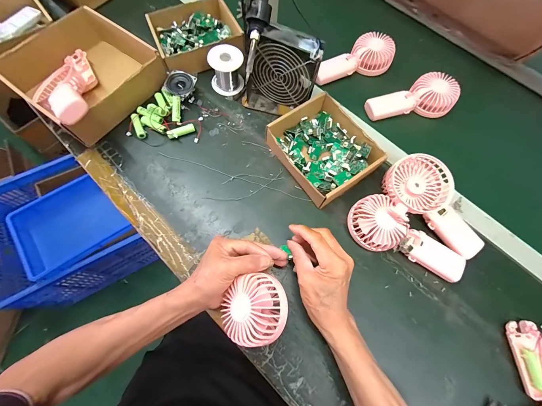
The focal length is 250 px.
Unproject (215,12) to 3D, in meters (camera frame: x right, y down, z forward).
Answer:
(-0.122, -0.420, 0.547)

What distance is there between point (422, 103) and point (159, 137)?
51.5cm

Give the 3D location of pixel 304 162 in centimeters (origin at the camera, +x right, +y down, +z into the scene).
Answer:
(5.8, -7.1, 43.6)

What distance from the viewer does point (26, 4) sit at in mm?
518

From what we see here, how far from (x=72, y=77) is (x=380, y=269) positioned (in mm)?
613

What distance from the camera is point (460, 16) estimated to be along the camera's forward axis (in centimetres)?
59.2

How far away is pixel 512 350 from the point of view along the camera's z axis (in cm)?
35.8

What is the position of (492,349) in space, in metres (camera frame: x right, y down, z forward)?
(0.326, 0.216, 0.364)

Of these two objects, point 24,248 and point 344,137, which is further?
point 24,248

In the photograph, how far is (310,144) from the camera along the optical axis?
0.452m

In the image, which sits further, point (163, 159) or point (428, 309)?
point (163, 159)

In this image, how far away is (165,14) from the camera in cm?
50.6

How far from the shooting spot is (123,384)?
436 millimetres

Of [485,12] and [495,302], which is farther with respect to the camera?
[485,12]

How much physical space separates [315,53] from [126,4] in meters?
0.545

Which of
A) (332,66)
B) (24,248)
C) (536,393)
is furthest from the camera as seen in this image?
(24,248)

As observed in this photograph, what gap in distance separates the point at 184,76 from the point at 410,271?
53.7cm

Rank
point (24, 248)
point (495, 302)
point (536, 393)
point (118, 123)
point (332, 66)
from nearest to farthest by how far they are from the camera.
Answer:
point (536, 393)
point (495, 302)
point (118, 123)
point (332, 66)
point (24, 248)

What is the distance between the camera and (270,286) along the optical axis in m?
0.315

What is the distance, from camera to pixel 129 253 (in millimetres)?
850

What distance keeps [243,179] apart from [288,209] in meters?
0.095

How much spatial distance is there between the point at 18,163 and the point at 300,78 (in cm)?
127.6

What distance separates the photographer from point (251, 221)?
0.420 metres
